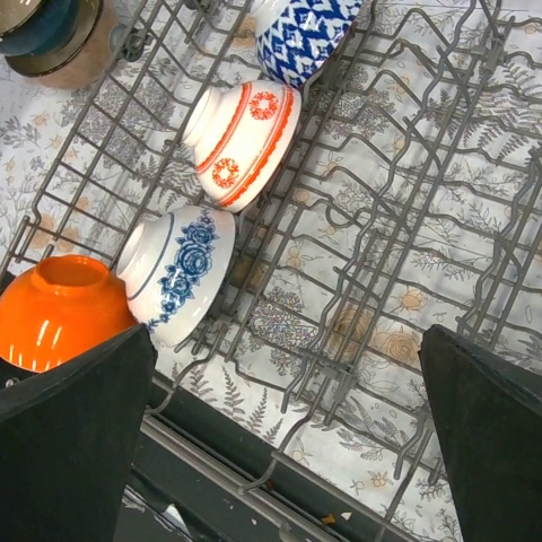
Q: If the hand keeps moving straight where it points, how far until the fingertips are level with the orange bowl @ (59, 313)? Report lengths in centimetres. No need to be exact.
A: Around 13 centimetres to go.
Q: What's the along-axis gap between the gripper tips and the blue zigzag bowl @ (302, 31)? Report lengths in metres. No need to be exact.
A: Approx. 0.30 metres.
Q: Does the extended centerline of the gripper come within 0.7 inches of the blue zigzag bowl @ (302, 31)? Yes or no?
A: No
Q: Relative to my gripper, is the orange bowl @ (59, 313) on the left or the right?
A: Should be left.
